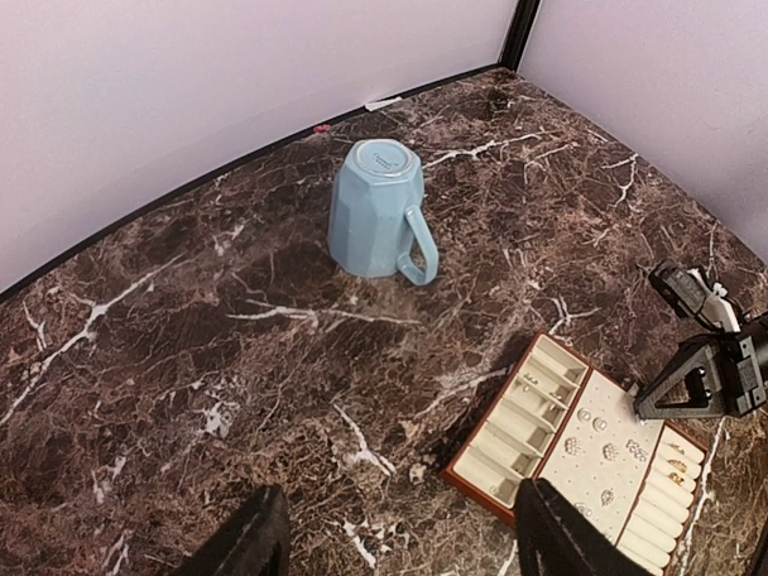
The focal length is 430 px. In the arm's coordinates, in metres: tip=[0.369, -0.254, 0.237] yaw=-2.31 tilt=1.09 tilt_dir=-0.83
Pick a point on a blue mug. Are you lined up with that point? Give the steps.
Blue mug: pixel (377, 219)
Spot straight below the gripper: (354, 544)
Offset right in the picture ≈ 0.007 m
Offset up in the picture ≈ 0.233 m
Picture right, in the arm's axes = (cos(yaw), sin(yaw)) = (cos(-2.31), sin(-2.31)) = (-0.674, -0.739)
Picture up, in the arm's axes = (-sin(yaw), cos(yaw)) = (0.739, -0.674)
Move = offset right * picture right + offset up * picture up = 0.007 * (-0.674, -0.739) + 0.233 * (0.739, -0.674) = (0.167, -0.162) m
Goal = tip + move = (0.369, -0.254) + (0.167, -0.162) = (0.536, -0.416) m
Distance to move = sqrt(0.167^2 + (-0.162)^2) = 0.233 m
Lined up (within 0.02 m)? 0.233 >= 0.02, so no
